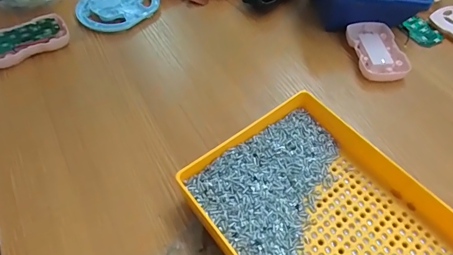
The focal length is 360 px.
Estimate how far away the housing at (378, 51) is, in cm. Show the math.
Endpoints: (365, 22), (391, 81)
Physical size ≈ 7.8 cm
Apparent size = √((391 - 365)² + (81 - 22)²) = 64 px
Distance = focal length × physical size / apparent size = 360 × 7.8 / 64 = 43.9 cm
